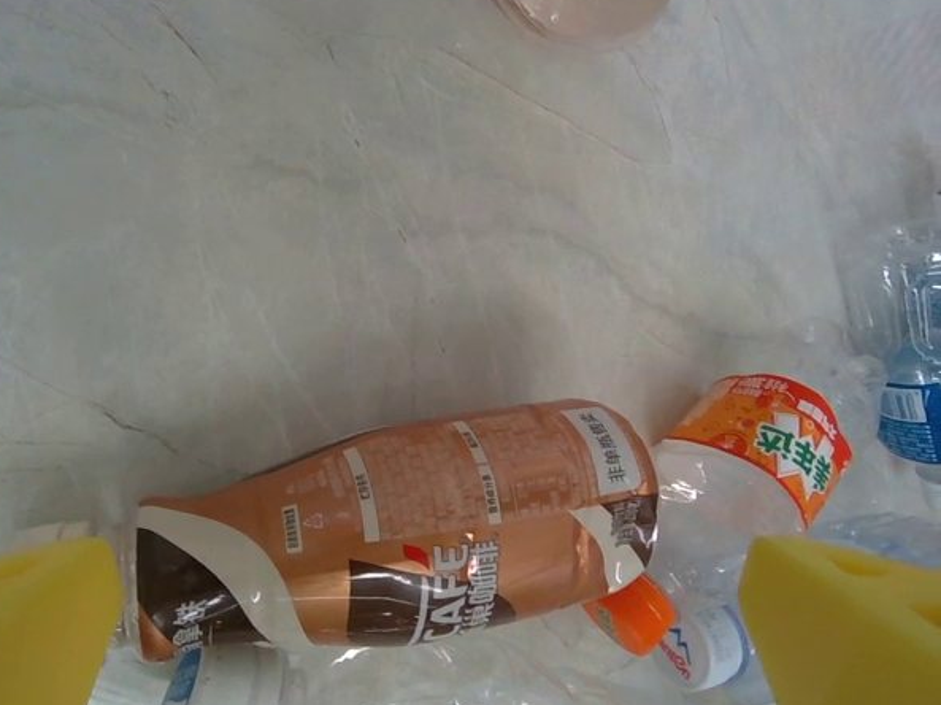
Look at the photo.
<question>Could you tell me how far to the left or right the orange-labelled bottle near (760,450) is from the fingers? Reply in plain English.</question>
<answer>The left/right displacement of the orange-labelled bottle near (760,450) relative to the tool tip is 11.9 cm to the right.</answer>
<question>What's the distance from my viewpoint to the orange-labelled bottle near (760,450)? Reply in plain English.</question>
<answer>In this image, the depth of the orange-labelled bottle near (760,450) is roughly 22.0 cm.</answer>
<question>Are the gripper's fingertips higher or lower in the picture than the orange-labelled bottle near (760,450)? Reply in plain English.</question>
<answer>In the picture, the gripper's fingertips appear lower than the orange-labelled bottle near (760,450).</answer>
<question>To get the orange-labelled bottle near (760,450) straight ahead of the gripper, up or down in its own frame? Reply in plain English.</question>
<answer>In the end effector's frame, pointing straight at the orange-labelled bottle near (760,450) requires the gripper to move down.</answer>
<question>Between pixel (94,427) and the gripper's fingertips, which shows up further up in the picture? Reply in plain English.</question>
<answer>Pixel (94,427) is further up in the picture.</answer>
